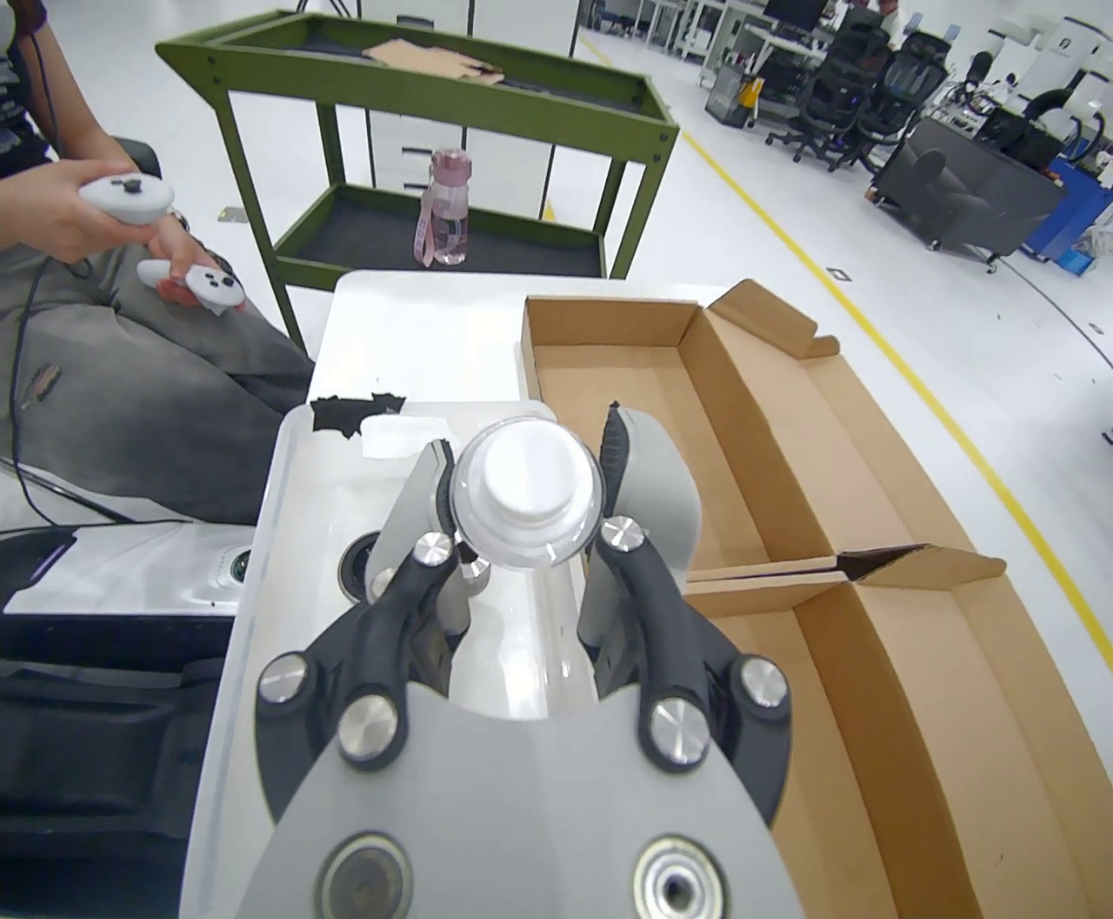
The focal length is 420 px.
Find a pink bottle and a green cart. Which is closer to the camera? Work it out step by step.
Pink bottle: at (443, 209), depth ~ 83.4 cm
Green cart: at (416, 94), depth ~ 53.4 cm
Compare the depths: 53.4 < 83.4
Closer: green cart
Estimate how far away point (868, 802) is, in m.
0.27
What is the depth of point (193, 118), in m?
2.12
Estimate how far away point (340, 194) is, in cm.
97.8
